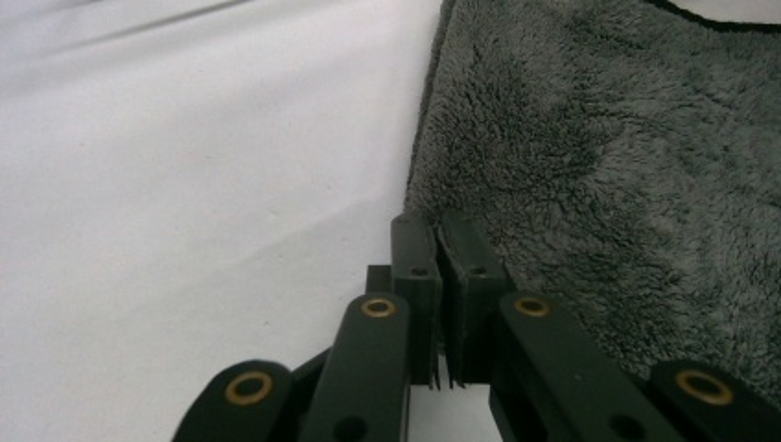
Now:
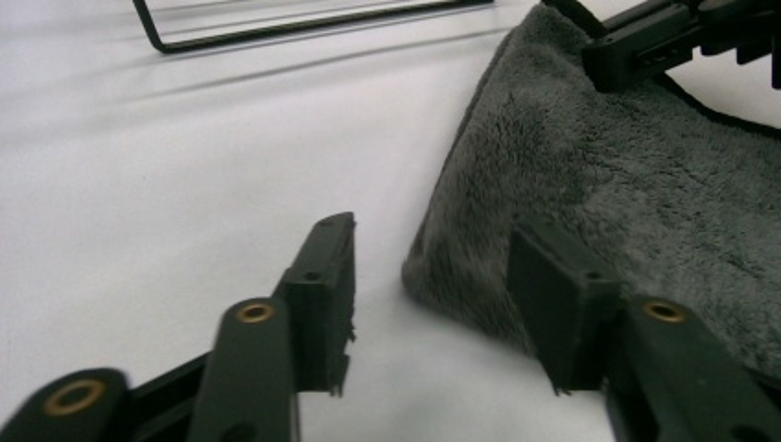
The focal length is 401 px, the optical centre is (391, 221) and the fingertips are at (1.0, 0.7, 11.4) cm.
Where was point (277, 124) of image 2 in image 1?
[237, 68]
